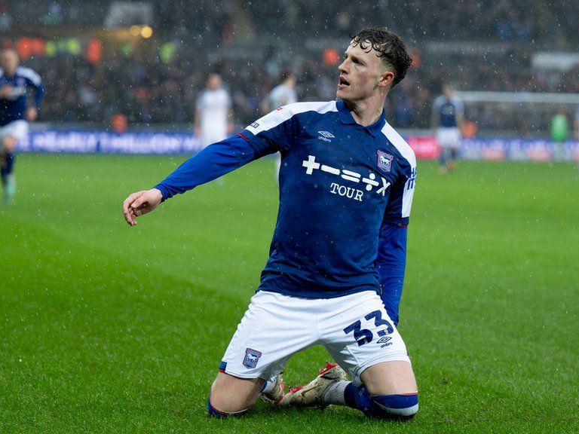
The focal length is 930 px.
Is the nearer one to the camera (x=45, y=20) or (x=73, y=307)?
(x=73, y=307)

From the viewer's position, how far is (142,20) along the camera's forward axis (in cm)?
3612

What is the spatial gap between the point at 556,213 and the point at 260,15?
2547 centimetres

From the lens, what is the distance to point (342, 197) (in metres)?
4.40

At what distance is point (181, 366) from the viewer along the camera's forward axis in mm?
5377

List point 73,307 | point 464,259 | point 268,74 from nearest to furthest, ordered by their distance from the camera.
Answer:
point 73,307, point 464,259, point 268,74

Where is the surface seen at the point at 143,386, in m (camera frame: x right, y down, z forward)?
(-0.77, 0.90, 4.94)

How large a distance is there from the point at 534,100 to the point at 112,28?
16183 millimetres

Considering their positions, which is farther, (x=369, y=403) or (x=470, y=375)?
(x=470, y=375)

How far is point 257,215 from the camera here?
1348 centimetres

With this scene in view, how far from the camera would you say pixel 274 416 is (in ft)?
14.6

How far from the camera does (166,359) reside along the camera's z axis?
5.53 metres

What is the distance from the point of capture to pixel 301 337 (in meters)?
4.33

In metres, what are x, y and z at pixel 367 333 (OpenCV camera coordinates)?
(0.36, 0.54, 4.33)

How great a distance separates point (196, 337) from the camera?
6.13 m

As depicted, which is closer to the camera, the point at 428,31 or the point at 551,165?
the point at 551,165

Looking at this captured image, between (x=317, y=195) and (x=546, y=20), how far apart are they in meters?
37.3

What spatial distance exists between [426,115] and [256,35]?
8.37 m

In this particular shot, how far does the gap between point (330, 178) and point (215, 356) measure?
177cm

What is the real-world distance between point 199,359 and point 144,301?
1825 millimetres

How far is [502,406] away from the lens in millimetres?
4666

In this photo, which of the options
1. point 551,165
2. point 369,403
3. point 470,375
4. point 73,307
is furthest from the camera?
point 551,165

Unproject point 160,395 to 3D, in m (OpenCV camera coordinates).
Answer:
(-0.66, 0.91, 4.78)
